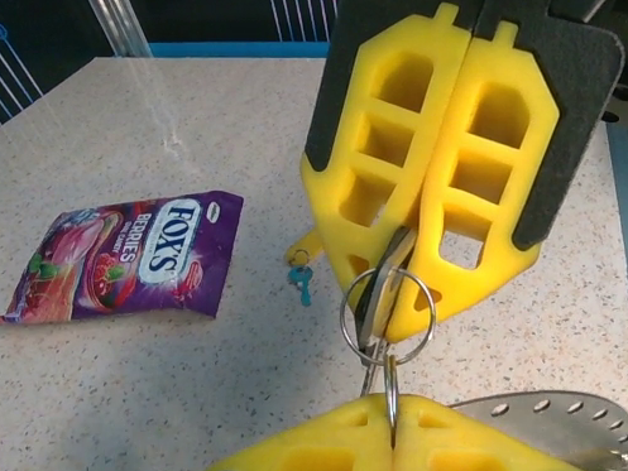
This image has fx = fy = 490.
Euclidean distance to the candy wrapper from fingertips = 342 mm.
